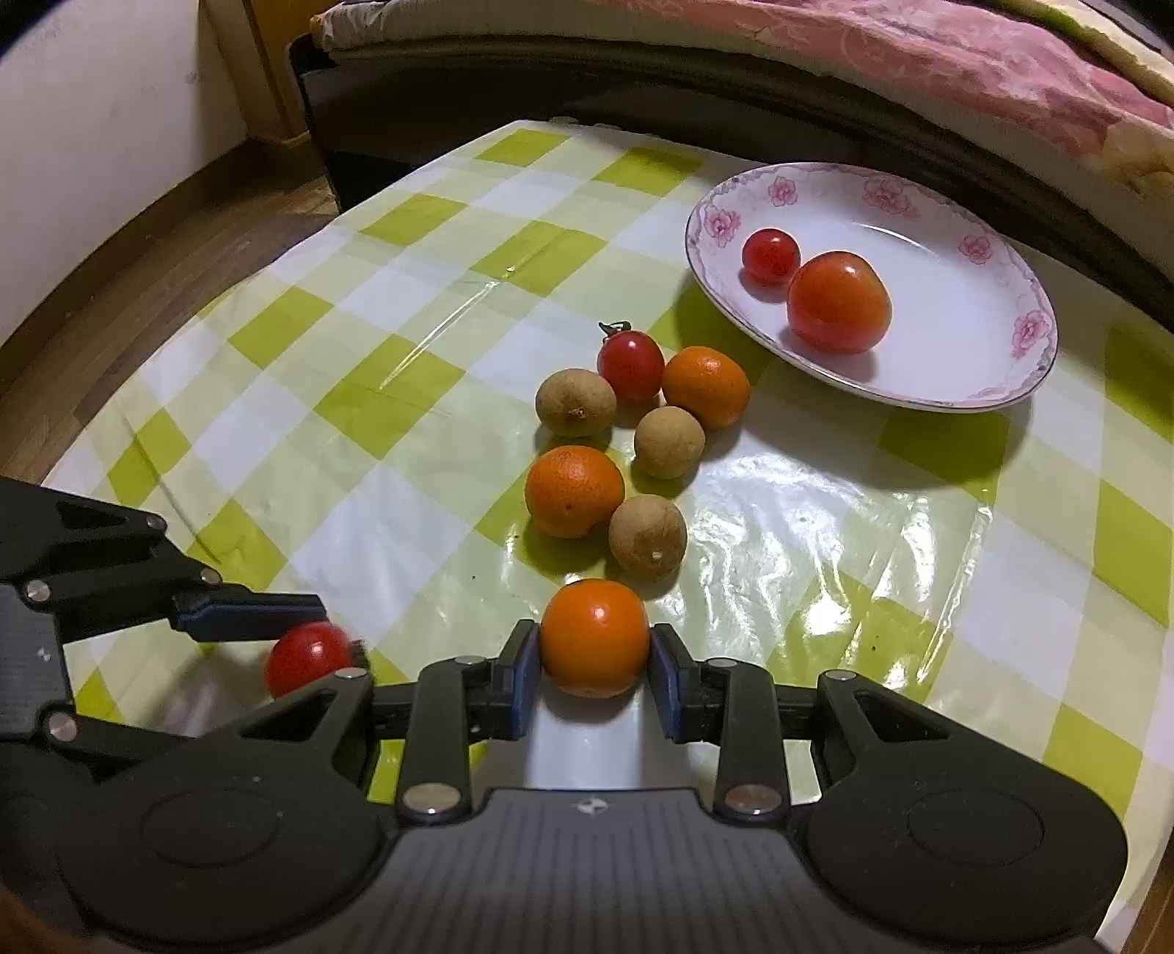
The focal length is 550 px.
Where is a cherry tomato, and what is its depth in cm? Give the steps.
Pixel: (630, 364)
Edges: (596, 363), (665, 363)
Apparent span = 665 − 596 = 69 px
Actual span ≈ 2.5 cm
Depth = focal length × actual span / apparent span = 550 × 2.5 / 69 = 19.9 cm
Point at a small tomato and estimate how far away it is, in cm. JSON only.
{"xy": [770, 255], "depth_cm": 21.2}
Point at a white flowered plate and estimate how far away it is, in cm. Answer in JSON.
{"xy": [976, 360], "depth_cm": 18.9}
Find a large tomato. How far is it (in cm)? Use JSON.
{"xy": [839, 301], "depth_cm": 17.7}
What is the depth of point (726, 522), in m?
0.181
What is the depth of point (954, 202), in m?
0.210
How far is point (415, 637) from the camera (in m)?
0.173
